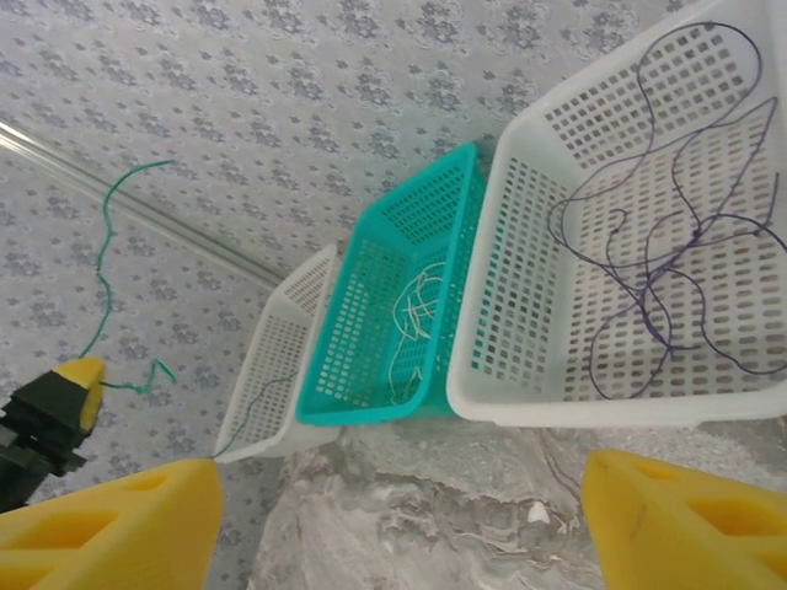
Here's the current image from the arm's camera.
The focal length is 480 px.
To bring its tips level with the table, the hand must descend 0.311 m.
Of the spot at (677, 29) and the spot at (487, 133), the spot at (487, 133) is lower.
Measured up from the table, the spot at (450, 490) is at 0.000 m.
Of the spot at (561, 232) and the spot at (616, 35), the spot at (561, 232) is lower.
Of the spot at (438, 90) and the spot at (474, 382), the spot at (438, 90) is higher.
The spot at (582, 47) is 0.100 m above the table.
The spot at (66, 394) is 0.354 m above the table.
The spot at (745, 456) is 0.000 m above the table.
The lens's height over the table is 0.372 m.
